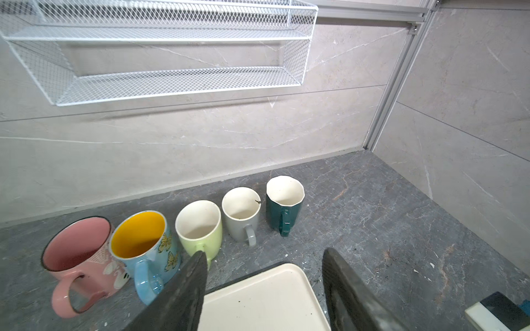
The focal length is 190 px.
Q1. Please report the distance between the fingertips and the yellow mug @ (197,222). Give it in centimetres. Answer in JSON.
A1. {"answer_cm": 33.2}

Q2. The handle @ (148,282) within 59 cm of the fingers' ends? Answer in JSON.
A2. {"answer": true}

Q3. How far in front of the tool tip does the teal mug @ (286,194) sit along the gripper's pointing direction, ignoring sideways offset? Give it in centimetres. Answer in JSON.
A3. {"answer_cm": 29.3}

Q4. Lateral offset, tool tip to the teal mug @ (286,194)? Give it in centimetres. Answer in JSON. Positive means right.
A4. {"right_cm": 5.4}

